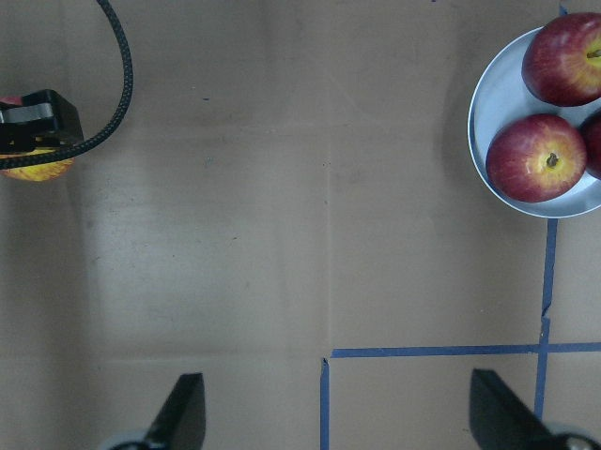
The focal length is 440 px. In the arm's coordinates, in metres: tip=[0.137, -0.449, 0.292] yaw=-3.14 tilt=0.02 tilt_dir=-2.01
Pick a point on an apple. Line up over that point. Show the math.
Apple: pixel (537, 154)
Going straight down, the gripper lands at: (313, 258)
Offset right in the picture ≈ 0.190 m
Offset up in the picture ≈ 0.097 m
Picture right, in the arm's axes = (cos(yaw), sin(yaw)) = (cos(-3.14), sin(-3.14)) = (-1.000, -0.002)
Picture up, in the arm's axes = (-sin(yaw), cos(yaw)) = (0.002, -1.000)
Move = offset right × picture right + offset up × picture up = 0.190 × (-1.000, -0.002) + 0.097 × (0.002, -1.000) = (-0.190, -0.097) m
New position = tip + move = (0.137, -0.449) + (-0.190, -0.097) = (-0.053, -0.546) m
Distance to move = √((-0.190)² + (-0.097)²) = 0.213 m
Lined up before moving (within 0.02 m)? 0.213 ≥ 0.02, so no
